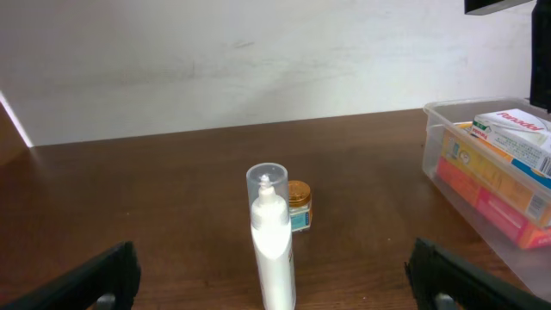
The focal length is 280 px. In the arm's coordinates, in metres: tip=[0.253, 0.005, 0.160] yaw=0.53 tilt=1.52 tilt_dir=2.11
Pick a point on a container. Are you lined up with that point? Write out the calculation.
Container: at (529, 262)
Spot straight below the gripper: below the picture
Error right in the picture ≈ 0.215 m
Error up in the picture ≈ 0.104 m
Picture right, in the arm's axes = (cos(yaw), sin(yaw)) = (cos(0.53), sin(0.53)) = (0.863, 0.506)
Picture up, in the arm's axes = (-sin(yaw), cos(yaw)) = (-0.506, 0.863)
Move = error right × picture right + error up × picture up = 0.215 × (0.863, 0.506) + 0.104 × (-0.506, 0.863) = (0.133, 0.199) m
Target = tip + move = (0.253, 0.005) + (0.133, 0.199) = (0.386, 0.204) m
Length of the move = √(0.133² + 0.199²) = 0.239 m
Lined up (within 0.02 m)? 0.239 ≥ 0.02, so no
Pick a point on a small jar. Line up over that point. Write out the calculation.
Small jar: at (299, 189)
Spot straight below the gripper: below the picture
Error right in the picture ≈ 0.016 m
Error up in the picture ≈ 0.192 m
Picture right, in the arm's axes = (cos(yaw), sin(yaw)) = (cos(0.53), sin(0.53)) = (0.863, 0.506)
Picture up, in the arm's axes = (-sin(yaw), cos(yaw)) = (-0.506, 0.863)
Move = error right × picture right + error up × picture up = 0.016 × (0.863, 0.506) + 0.192 × (-0.506, 0.863) = (-0.083, 0.174) m
Target = tip + move = (0.253, 0.005) + (-0.083, 0.174) = (0.170, 0.179) m
Length of the move = √((-0.083)² + 0.174²) = 0.193 m
Already lined up (within 0.02 m)? 0.193 ≥ 0.02, so no
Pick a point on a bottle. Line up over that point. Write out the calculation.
Bottle: at (267, 175)
Spot straight below the gripper: below the picture
Error right in the picture ≈ -0.007 m
Error up in the picture ≈ 0.095 m
Picture right, in the arm's axes = (cos(yaw), sin(yaw)) = (cos(0.53), sin(0.53)) = (0.863, 0.506)
Picture up, in the arm's axes = (-sin(yaw), cos(yaw)) = (-0.506, 0.863)
Move = error right × picture right + error up × picture up = -0.007 × (0.863, 0.506) + 0.095 × (-0.506, 0.863) = (-0.054, 0.078) m
Target = tip + move = (0.253, 0.005) + (-0.054, 0.078) = (0.199, 0.083) m
Length of the move = √((-0.054)² + 0.078²) = 0.095 m
Already lined up (within 0.02 m)? 0.095 ≥ 0.02, so no
